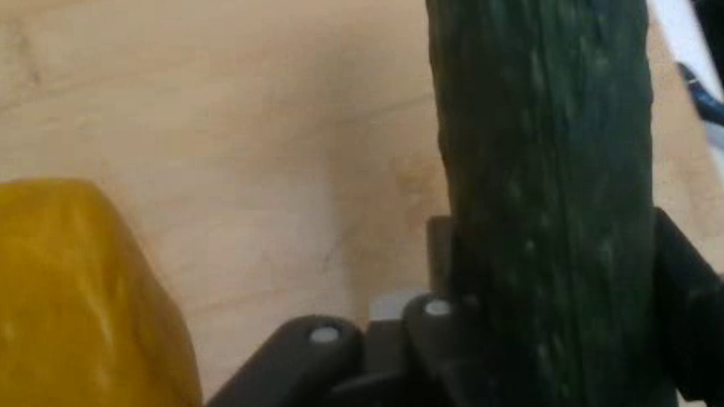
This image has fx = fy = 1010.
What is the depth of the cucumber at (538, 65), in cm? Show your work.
Actual size: about 3.2 cm
Edges: (433, 73), (646, 58)
Size in pixels = sqrt((646 - 433)^2 + (73 - 58)^2) = 214 px
Distance = focal length * actual size / size in pixels = 1010 * 3.2 / 214 = 15.1 cm
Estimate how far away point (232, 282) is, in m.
0.293
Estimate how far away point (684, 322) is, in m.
0.143
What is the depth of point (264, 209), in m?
0.298
